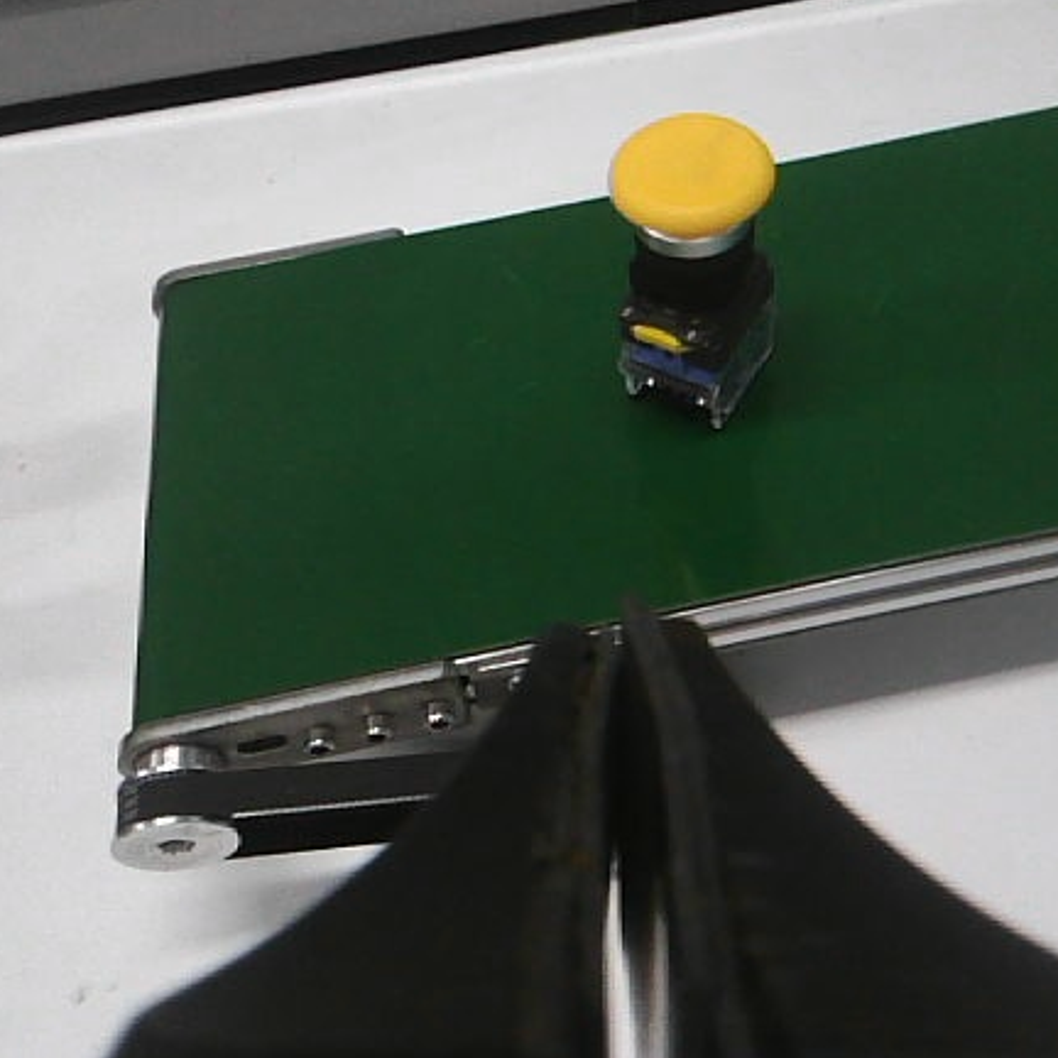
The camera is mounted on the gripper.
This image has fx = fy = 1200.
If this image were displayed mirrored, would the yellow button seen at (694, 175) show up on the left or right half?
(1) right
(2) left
2
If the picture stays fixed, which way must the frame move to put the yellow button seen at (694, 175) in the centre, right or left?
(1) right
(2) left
1
